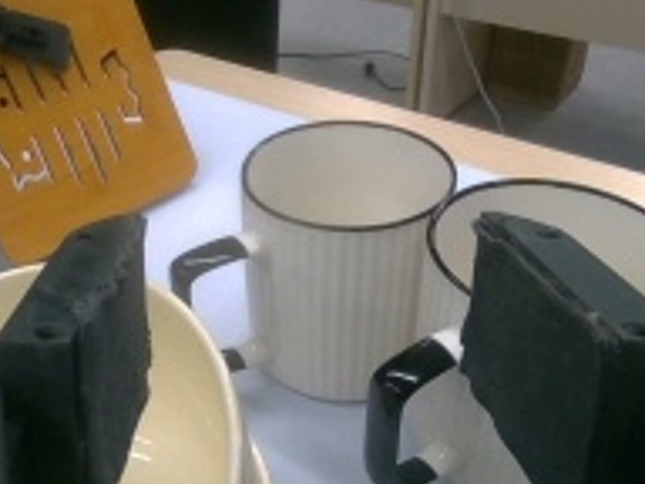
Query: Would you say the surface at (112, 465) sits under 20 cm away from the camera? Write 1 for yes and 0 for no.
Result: 1
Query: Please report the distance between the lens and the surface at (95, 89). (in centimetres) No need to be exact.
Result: 42 cm
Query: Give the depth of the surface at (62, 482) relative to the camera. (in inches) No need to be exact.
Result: 3 in
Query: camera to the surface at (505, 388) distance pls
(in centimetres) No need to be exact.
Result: 9 cm
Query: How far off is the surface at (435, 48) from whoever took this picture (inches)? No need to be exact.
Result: 75 in
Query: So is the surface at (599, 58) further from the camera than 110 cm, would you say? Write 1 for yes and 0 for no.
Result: 1
